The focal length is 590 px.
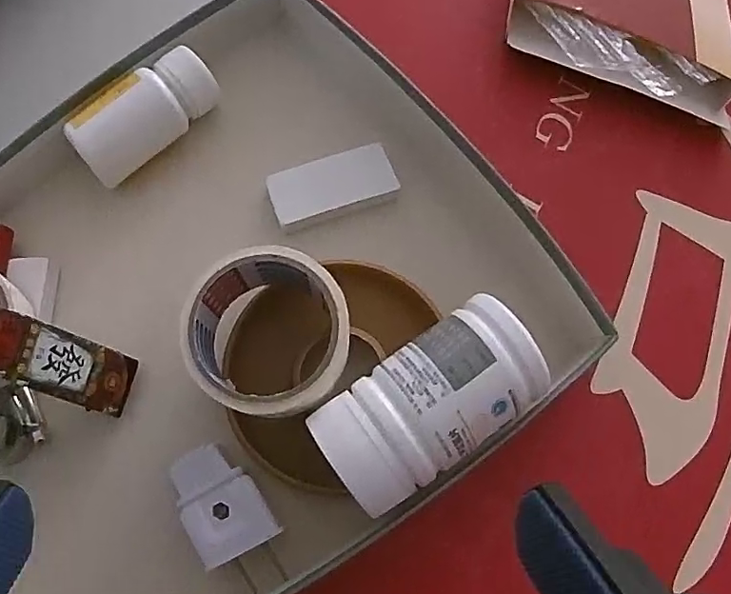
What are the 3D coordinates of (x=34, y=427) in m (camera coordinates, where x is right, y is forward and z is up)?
(-0.124, 0.193, -0.050)

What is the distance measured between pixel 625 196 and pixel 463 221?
0.262 feet

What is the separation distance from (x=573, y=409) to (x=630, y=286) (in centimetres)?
5.8

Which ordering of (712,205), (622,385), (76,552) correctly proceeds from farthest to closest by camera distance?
1. (712,205)
2. (622,385)
3. (76,552)

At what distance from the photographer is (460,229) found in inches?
8.98

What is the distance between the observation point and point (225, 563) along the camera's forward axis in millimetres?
179

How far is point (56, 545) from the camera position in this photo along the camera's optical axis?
19.2 cm

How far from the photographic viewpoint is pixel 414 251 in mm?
226

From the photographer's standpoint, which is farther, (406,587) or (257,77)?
(257,77)

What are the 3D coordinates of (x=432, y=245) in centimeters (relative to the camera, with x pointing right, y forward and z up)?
(2.6, 22.7, 2.0)

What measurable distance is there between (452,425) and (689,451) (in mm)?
127

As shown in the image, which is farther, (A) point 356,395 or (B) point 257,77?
(B) point 257,77

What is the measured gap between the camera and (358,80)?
0.766ft

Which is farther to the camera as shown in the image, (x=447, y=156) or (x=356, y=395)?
(x=447, y=156)

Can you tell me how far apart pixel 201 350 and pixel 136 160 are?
93mm

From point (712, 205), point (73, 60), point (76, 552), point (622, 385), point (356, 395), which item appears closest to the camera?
point (356, 395)

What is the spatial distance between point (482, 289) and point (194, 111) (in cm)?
13.4

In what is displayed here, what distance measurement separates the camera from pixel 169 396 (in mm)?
209

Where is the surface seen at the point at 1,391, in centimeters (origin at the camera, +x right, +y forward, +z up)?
(-13.9, 19.3, -3.6)

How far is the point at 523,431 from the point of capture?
8.38 inches

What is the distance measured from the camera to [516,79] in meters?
0.253

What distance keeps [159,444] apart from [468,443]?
11.4cm

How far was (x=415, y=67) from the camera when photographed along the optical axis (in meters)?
0.253
